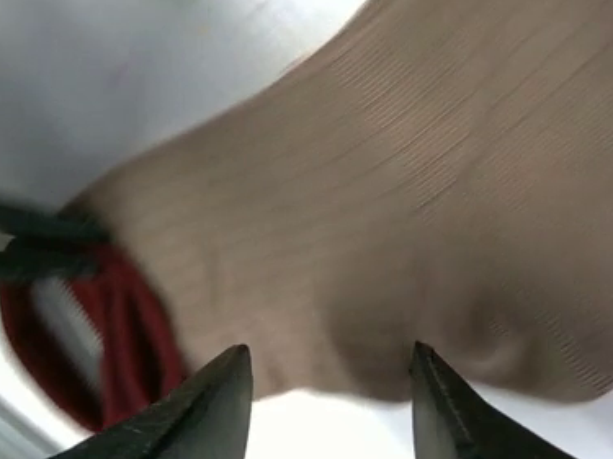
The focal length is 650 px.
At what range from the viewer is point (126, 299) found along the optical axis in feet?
0.61

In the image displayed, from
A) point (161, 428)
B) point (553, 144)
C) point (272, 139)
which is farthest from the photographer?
point (272, 139)

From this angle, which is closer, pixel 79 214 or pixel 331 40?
pixel 331 40

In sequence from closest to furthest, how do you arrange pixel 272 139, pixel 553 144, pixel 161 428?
pixel 161 428 < pixel 553 144 < pixel 272 139

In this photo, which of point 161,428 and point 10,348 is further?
point 10,348

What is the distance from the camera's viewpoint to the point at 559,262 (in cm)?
13.5

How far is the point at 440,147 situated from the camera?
13.4 cm

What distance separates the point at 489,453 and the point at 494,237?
0.217 ft

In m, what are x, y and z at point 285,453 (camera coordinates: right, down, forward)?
(-0.007, 0.077, 0.217)

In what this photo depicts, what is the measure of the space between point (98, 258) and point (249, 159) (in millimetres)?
58

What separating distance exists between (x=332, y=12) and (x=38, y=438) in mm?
245

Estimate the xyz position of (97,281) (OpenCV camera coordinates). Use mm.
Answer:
(-59, 15, 185)

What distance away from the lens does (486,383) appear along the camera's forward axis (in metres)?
0.16

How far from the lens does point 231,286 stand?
7.09 inches

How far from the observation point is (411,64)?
5.03 inches

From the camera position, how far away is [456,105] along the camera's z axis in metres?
0.13

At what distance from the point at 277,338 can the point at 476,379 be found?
0.06 m

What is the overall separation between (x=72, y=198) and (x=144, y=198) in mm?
27

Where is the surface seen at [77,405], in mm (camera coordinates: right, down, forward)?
(-68, 53, 193)

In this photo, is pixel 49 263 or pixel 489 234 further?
pixel 49 263

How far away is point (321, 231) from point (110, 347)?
7.5cm

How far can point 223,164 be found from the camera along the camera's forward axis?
0.16m

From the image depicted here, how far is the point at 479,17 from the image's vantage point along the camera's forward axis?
0.386 feet
